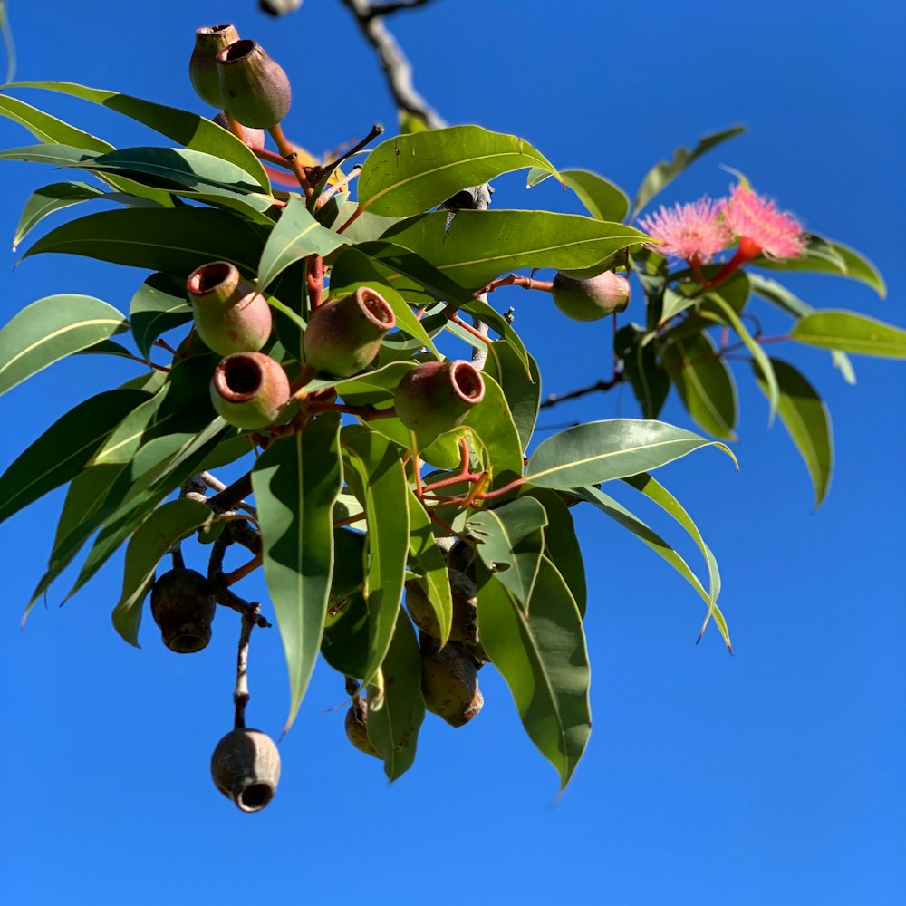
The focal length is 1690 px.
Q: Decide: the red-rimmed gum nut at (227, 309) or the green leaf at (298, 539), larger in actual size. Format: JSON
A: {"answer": "green leaf"}
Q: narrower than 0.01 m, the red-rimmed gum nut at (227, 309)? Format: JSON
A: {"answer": false}
